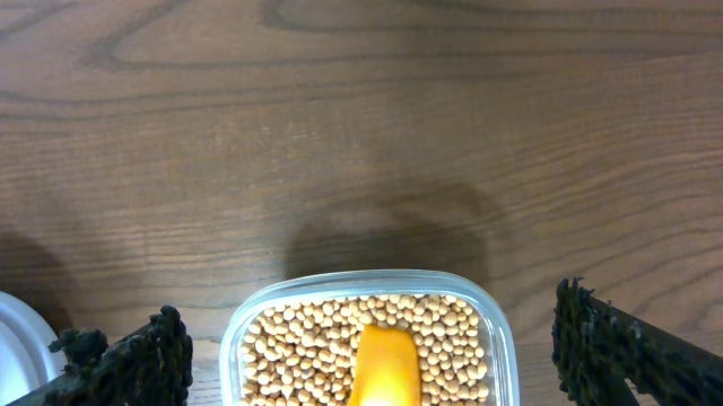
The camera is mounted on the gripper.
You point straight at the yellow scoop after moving 15 millimetres to the right and 88 millimetres down.
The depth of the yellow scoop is 190 millimetres.
